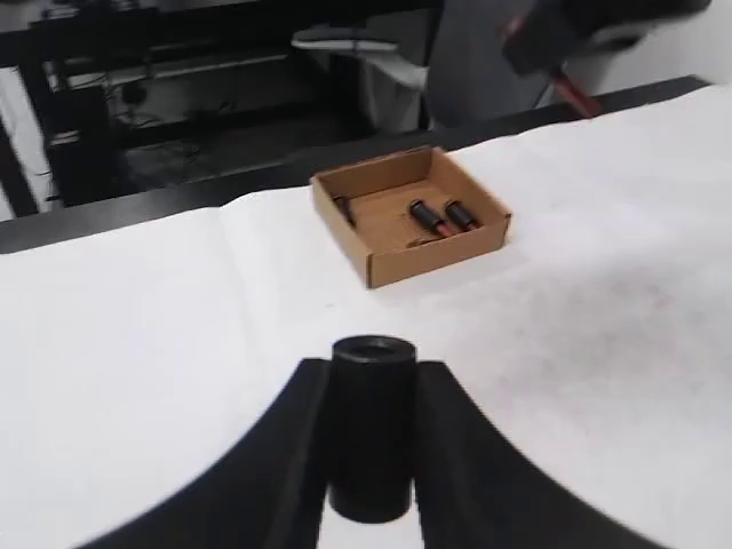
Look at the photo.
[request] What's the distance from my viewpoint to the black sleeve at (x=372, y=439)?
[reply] 10.7 cm.
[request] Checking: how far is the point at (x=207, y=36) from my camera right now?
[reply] 128.7 cm.
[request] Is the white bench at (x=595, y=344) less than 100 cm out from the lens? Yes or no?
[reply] Yes.
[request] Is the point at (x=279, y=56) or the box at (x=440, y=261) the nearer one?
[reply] The box at (x=440, y=261).
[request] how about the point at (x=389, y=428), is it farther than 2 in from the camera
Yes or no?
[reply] Yes.
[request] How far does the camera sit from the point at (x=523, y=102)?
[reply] 108.1 cm.
